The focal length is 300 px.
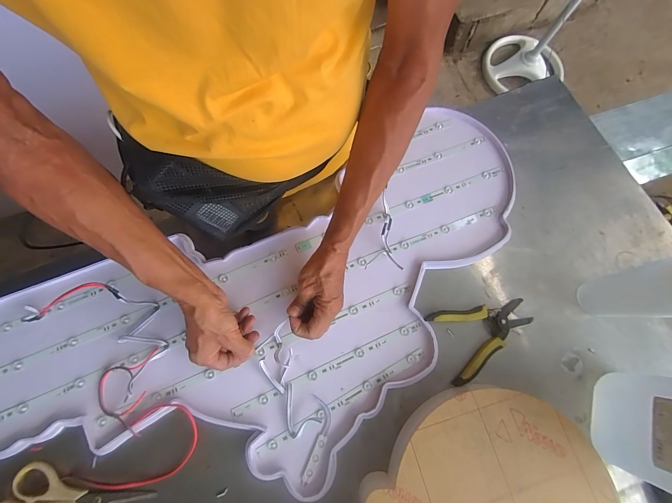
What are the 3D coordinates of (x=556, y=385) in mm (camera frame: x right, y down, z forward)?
(339, 205, 468)

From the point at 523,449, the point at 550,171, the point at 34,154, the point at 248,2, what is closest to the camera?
the point at 248,2

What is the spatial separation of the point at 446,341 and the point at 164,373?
1.405ft

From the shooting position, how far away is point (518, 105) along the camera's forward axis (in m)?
0.590

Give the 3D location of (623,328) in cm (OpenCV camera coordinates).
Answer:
(47.3, 12.7, 50.1)

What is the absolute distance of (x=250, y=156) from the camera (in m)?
0.320

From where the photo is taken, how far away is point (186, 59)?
0.782ft

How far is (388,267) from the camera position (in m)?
0.501

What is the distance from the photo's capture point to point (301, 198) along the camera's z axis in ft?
1.777

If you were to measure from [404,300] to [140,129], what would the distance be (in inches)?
16.08

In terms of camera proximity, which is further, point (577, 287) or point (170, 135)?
point (577, 287)

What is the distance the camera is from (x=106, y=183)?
0.339 m

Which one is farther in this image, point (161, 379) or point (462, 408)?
point (161, 379)

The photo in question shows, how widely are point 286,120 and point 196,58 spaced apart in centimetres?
9.0

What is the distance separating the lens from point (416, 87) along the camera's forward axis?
32.0 cm

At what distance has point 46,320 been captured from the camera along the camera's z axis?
1.522 feet

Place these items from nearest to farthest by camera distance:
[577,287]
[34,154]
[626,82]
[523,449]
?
[34,154]
[523,449]
[577,287]
[626,82]

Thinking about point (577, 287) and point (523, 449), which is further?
point (577, 287)

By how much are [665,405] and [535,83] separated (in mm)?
579

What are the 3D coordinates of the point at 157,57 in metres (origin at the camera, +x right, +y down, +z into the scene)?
(-0.136, -0.147, 0.231)

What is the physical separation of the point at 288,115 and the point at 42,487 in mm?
567

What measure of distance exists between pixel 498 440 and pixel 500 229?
12.48 inches

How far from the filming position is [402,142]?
362 mm
